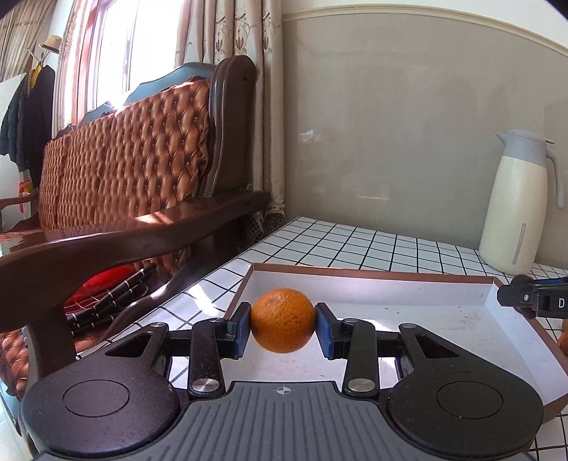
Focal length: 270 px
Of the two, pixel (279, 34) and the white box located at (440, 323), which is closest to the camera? The white box located at (440, 323)
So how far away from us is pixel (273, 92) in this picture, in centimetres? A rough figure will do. 56 cm
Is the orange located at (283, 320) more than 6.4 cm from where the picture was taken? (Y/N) Y
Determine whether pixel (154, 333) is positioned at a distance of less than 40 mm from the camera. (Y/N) N
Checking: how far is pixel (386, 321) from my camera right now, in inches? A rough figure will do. 11 in
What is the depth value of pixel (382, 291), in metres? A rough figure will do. 0.30 m
